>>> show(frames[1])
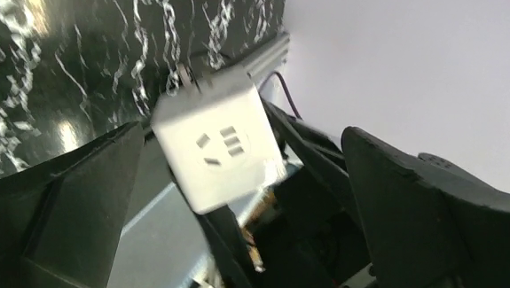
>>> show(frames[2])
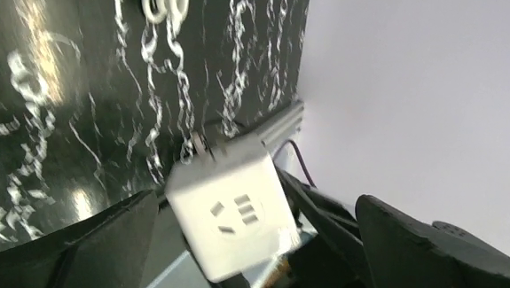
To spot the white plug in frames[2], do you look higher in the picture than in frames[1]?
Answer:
no
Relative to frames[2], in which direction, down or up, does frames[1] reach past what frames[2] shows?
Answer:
down
